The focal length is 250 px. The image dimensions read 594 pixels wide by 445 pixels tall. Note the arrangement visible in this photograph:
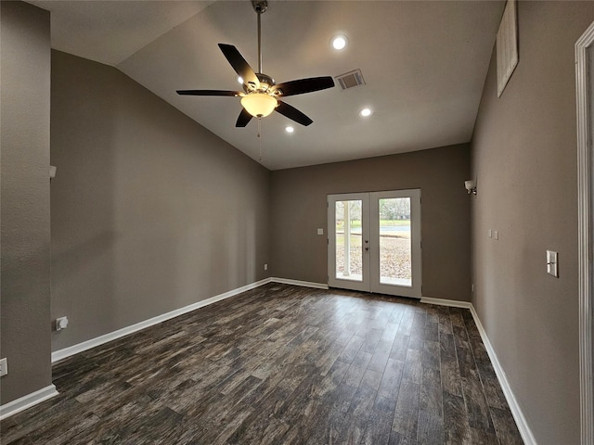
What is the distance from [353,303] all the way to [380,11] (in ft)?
13.0

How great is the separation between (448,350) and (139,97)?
16.4 feet

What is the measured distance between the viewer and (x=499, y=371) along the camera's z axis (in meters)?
2.20

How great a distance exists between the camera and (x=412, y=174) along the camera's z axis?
14.8ft

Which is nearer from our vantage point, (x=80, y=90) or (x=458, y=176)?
(x=80, y=90)

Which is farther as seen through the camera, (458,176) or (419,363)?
(458,176)

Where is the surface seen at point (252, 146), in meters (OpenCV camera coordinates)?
(-0.87, -1.51, 4.85)

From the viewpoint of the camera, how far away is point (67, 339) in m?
2.70

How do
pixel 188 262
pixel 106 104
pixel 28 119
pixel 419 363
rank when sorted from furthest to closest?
pixel 188 262 > pixel 106 104 > pixel 419 363 > pixel 28 119

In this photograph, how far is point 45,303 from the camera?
6.75 ft

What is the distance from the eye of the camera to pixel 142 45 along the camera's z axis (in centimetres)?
275

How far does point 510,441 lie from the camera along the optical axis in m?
1.59

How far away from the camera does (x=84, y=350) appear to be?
279cm

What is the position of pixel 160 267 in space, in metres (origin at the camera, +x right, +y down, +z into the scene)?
(-2.01, 0.66, 3.61)

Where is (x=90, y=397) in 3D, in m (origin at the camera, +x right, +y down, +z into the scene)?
(-1.72, 1.46, 2.05)

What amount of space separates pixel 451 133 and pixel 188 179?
427cm

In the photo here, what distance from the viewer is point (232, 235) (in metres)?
4.89

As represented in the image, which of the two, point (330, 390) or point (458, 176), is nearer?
point (330, 390)

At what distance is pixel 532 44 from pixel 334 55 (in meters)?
1.66

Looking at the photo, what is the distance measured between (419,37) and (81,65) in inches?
144

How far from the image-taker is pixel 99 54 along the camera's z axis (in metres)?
2.79

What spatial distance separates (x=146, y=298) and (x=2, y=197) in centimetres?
202

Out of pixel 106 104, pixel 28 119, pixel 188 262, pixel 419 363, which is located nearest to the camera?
pixel 28 119
